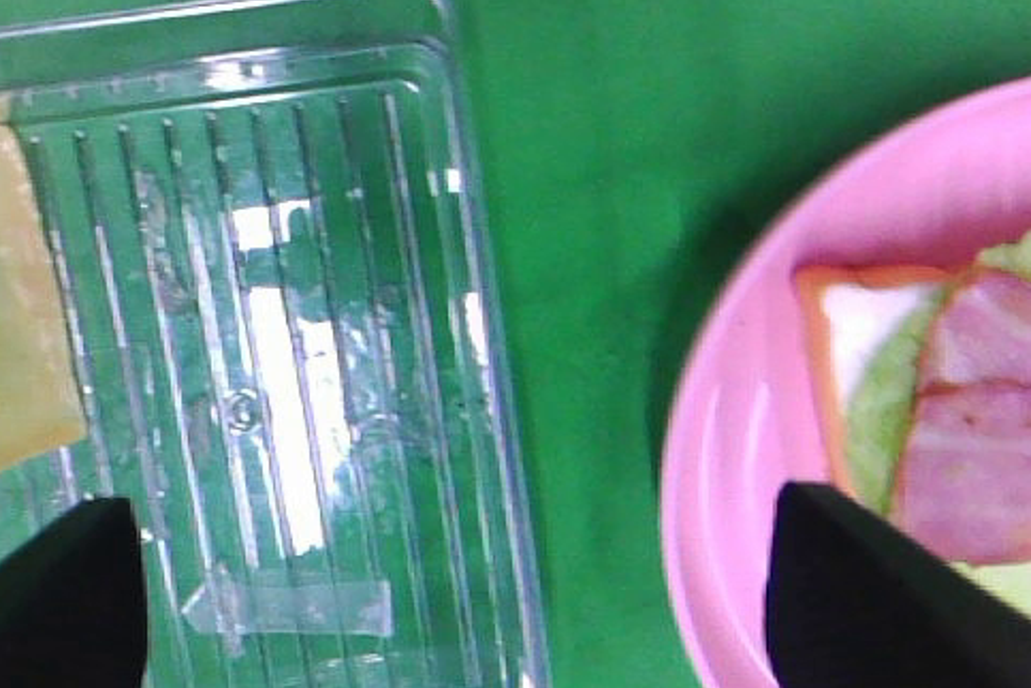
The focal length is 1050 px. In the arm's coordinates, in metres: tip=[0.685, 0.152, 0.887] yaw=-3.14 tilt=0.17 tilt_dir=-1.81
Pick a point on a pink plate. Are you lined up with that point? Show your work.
Pink plate: pixel (1017, 157)
Where the gripper would land: (414, 292)
Gap right in the picture ≈ 0.149 m
Gap up in the picture ≈ 0.039 m
Picture right, in the arm's axes = (cos(yaw), sin(yaw)) = (cos(-3.14), sin(-3.14)) = (-1.000, -0.002)
Picture up, in the arm's axes = (-sin(yaw), cos(yaw)) = (0.002, -1.000)
Move = gap right × picture right + gap up × picture up = 0.149 × (-1.000, -0.002) + 0.039 × (0.002, -1.000) = (-0.149, -0.039) m
Goal = tip + move = (0.685, 0.152) + (-0.149, -0.039) = (0.536, 0.113) m
Length of the move = √((-0.149)² + (-0.039)²) = 0.154 m
Lined up (within 0.02 m)? 0.154 ≥ 0.02, so no
